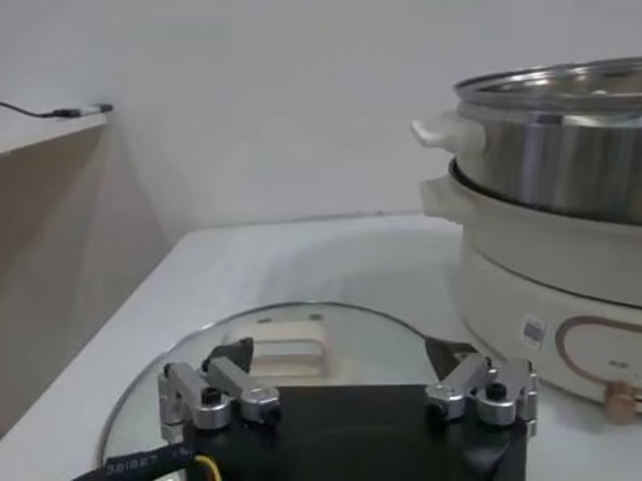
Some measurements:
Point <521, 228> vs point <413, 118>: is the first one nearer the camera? yes
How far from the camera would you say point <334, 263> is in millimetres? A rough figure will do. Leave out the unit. 571
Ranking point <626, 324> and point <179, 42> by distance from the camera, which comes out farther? point <179, 42>
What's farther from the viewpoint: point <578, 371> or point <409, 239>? point <409, 239>
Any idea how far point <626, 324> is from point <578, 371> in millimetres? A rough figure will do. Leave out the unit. 52
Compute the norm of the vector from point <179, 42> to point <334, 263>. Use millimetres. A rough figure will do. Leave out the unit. 401
